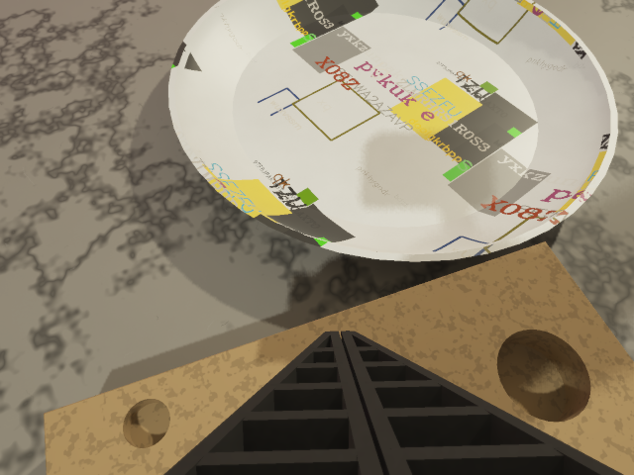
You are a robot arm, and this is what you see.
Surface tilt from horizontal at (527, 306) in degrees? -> ~0 deg
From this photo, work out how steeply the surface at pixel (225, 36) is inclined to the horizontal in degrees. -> ~38 deg
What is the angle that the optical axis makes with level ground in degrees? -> ~59 deg
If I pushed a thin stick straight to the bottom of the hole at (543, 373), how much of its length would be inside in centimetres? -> ~2 centimeters
